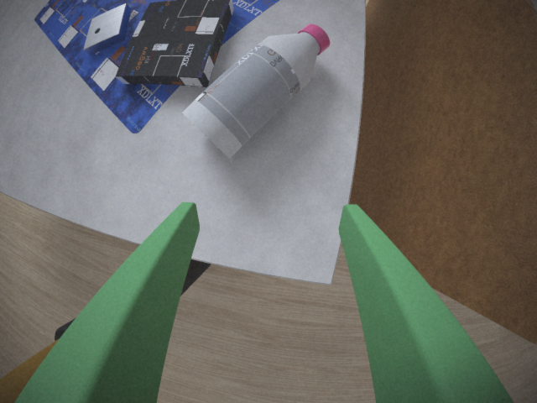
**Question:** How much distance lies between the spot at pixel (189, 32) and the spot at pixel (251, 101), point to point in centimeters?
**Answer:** ~13 cm.

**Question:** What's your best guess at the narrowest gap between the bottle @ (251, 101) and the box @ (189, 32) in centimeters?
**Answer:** ~2 cm.

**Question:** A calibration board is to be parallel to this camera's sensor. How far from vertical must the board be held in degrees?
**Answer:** ~89°.

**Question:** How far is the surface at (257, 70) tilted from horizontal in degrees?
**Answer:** ~3°.

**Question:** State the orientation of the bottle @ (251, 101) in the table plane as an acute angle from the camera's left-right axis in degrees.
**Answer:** ~46°.

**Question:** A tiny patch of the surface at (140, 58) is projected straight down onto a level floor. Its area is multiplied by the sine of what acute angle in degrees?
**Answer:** ~90°.

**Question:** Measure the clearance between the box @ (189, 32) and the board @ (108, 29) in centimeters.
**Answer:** ~3 cm.

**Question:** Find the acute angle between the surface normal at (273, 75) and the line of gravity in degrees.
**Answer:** ~26°.

